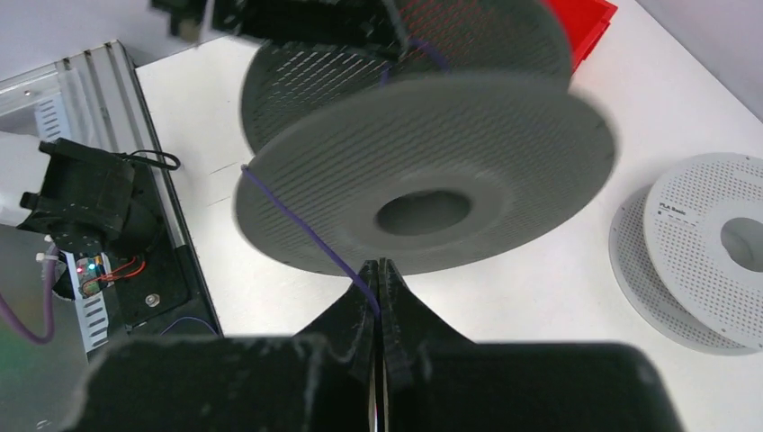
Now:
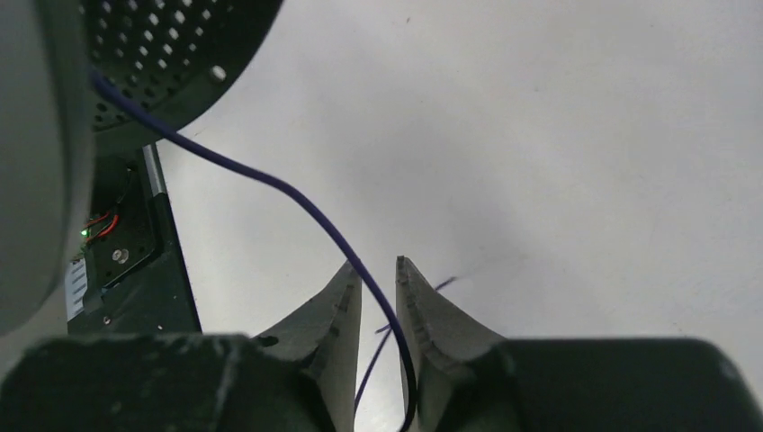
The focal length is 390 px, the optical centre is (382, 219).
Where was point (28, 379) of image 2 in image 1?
on the gripper
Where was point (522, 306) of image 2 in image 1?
hidden
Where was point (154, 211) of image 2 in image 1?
[179, 261]
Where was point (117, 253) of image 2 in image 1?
[149, 297]
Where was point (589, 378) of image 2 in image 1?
on the gripper
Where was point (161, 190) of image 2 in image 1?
[185, 243]
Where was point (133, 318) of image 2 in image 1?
hidden
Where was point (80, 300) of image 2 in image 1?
[101, 332]
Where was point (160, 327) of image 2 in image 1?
hidden
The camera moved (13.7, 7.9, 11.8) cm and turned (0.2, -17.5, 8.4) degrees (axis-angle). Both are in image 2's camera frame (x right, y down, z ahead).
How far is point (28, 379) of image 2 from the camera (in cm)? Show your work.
In image 1: it moves with the camera, so can't triangulate
Depth by eye ≈ 3.1 cm
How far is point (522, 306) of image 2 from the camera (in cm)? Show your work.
In image 1: hidden, so can't triangulate
Depth by eye ≈ 22.5 cm
